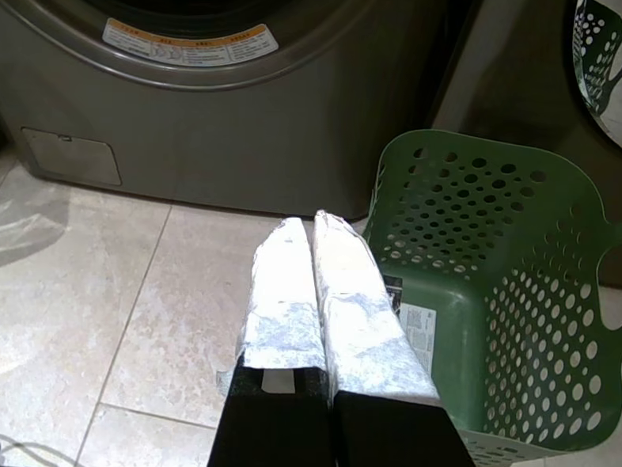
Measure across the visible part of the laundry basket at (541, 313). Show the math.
Physical size ≈ 39.0 cm
Endpoints: (458, 135), (601, 440)
Size in pixels = √((601 − 458)² + (440 − 135)²) = 337 px
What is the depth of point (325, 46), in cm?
64.9
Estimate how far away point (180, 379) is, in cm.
80.5
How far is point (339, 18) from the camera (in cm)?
62.7
